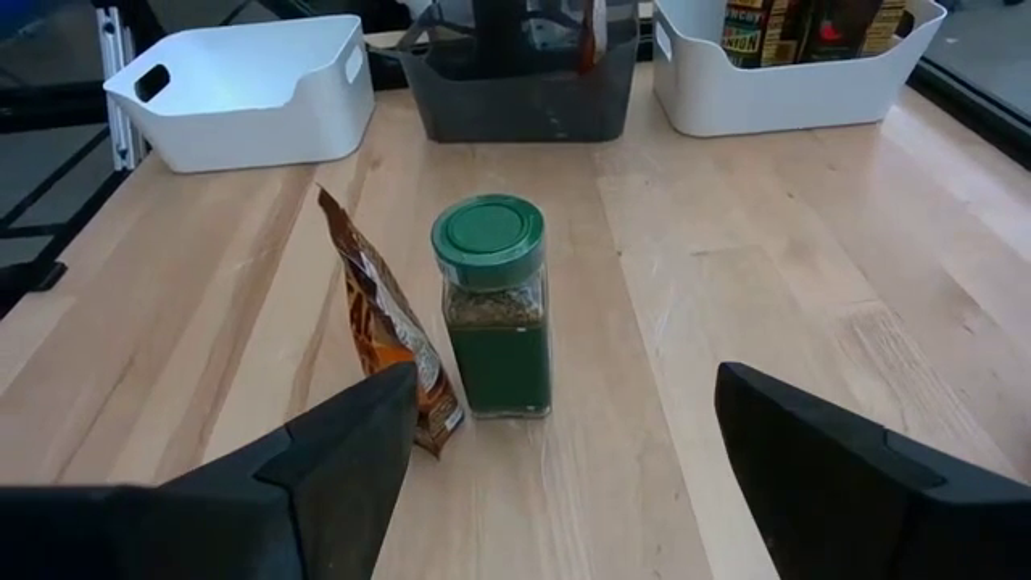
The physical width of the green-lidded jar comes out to 4 centimeters.
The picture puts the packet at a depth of 20 centimeters.
